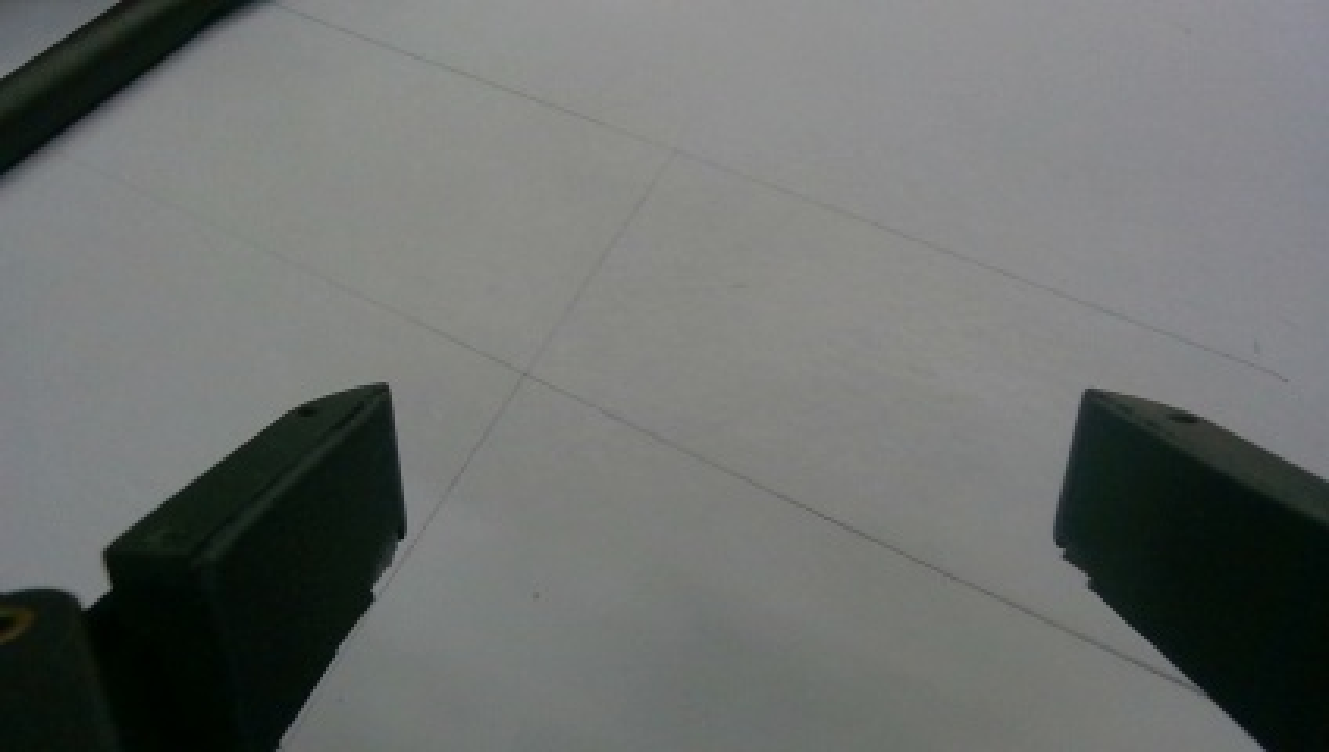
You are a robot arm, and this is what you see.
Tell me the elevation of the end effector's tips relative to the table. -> 2.7 inches
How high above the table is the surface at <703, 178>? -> 0.0 inches
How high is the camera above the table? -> 6.8 inches
